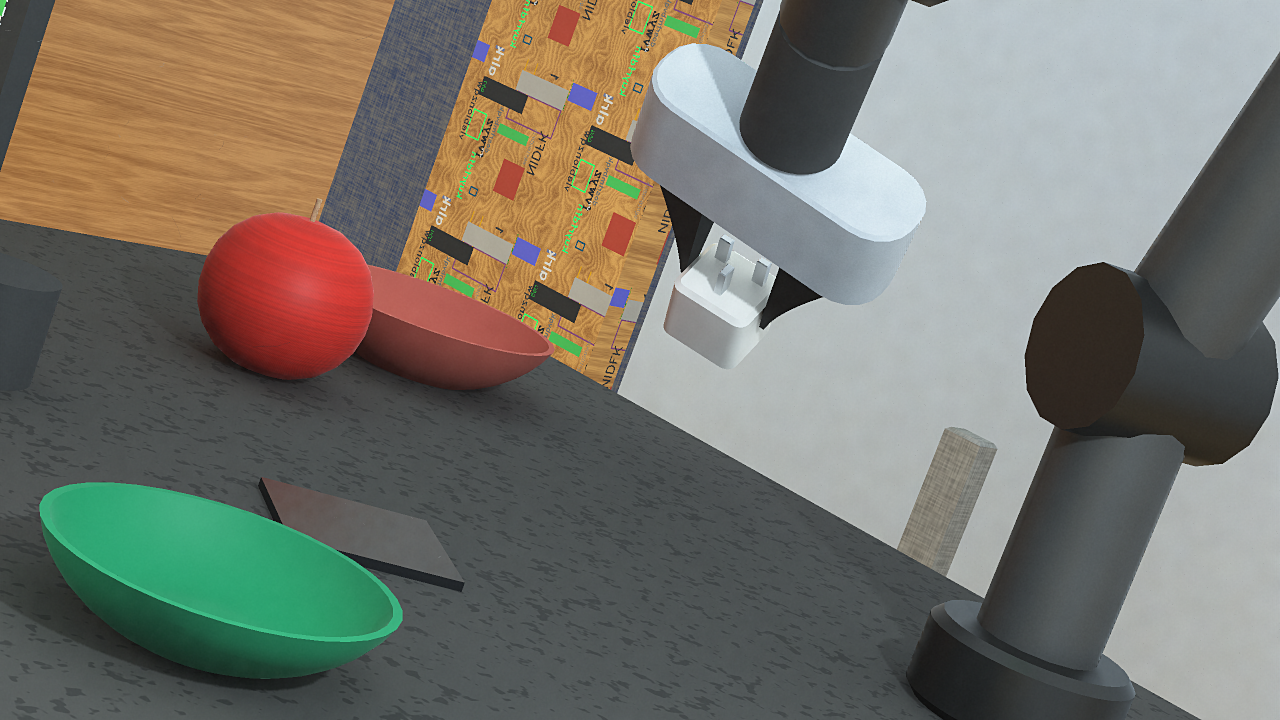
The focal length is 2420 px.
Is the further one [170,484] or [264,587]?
[170,484]

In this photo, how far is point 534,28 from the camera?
105.39 inches

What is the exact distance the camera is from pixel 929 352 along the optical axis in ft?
15.244

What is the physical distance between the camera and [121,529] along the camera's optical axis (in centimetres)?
74.1

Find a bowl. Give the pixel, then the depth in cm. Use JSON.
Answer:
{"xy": [214, 580], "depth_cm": 75.1}

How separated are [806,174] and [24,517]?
43.7cm

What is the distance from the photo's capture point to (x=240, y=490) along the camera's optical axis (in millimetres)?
882

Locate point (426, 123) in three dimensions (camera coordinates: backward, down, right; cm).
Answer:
(-313.0, -30.6, -27.6)

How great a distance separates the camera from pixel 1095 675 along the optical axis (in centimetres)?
92.8

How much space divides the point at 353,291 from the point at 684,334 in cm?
20.9

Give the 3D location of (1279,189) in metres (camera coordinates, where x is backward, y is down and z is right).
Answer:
(-0.868, -0.061, 0.230)

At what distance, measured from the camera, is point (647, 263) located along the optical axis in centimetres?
258.0

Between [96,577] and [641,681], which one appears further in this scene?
[641,681]

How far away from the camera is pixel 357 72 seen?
1.487m

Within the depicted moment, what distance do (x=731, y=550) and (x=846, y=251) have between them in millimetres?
144

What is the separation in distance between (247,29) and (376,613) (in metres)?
0.752

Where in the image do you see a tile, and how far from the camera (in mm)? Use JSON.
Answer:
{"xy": [364, 533], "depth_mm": 872}

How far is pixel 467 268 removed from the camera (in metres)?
2.705
